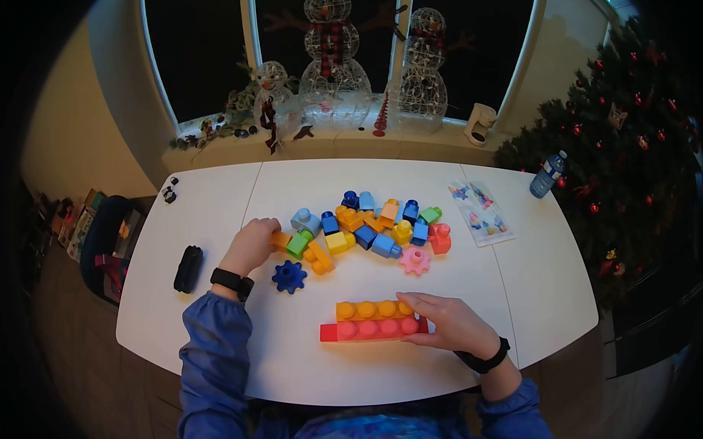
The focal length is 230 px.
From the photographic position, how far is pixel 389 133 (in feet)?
4.183

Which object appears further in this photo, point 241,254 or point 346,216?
point 346,216

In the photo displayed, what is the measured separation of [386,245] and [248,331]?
296 millimetres

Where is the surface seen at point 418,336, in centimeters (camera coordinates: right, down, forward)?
(9.8, 17.5, 29.9)

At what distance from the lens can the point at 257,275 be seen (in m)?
0.425

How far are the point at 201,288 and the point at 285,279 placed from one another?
20.0 cm

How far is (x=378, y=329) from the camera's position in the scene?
1.021 ft

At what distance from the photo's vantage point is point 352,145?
1294mm

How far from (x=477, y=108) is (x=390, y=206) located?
1.216m

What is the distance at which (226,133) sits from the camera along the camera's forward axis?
1.282 meters

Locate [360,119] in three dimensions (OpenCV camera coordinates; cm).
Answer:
(5.0, -59.8, 127.9)

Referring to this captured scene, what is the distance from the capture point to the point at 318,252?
0.431 meters

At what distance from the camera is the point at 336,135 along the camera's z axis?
1.291m

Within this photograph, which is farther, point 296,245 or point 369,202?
point 369,202

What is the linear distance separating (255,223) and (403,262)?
11.55 inches

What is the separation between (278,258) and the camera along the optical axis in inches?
17.54

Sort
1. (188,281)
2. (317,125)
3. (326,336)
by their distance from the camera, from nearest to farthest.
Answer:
(326,336)
(188,281)
(317,125)

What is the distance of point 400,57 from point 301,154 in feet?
2.692

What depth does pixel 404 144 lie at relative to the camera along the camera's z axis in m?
1.287

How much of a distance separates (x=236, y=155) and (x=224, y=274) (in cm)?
118.2

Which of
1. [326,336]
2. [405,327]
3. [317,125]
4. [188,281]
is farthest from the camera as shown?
[317,125]

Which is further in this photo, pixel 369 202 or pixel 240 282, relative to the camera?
pixel 369 202

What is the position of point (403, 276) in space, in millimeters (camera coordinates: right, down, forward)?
(100, 112, 428)
